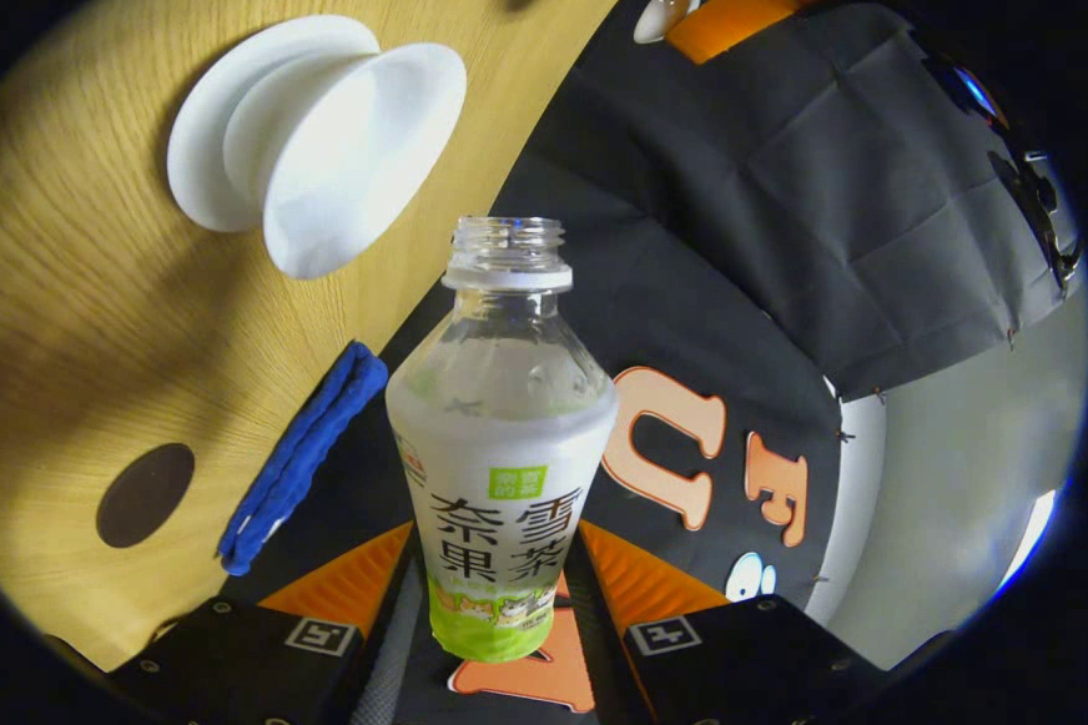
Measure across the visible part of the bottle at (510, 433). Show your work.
True size ≈ 4.9 cm
Opposite edges: (400, 456), (617, 412)
Size in pixels = sqrt((617 - 400)^2 + (456 - 412)^2) = 221 px
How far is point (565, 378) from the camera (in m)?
0.084
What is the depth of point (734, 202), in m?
0.752
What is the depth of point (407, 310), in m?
0.625
